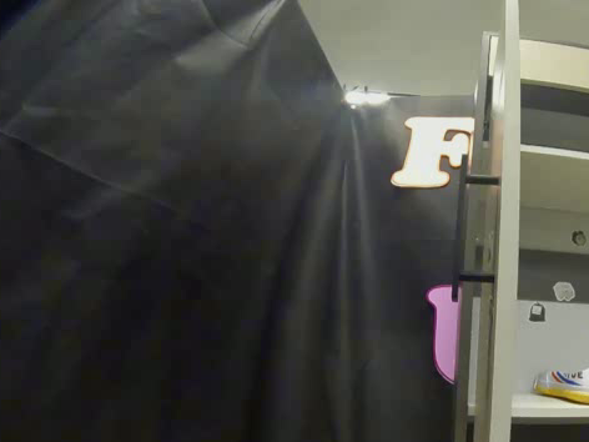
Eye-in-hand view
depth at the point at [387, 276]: 106.7 centimeters
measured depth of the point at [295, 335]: 93.6 centimeters
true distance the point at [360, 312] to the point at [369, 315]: 3.1 centimeters
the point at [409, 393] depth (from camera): 91.4 centimeters
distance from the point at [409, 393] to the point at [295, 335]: 35.2 centimeters
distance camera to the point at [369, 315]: 103.8 centimeters
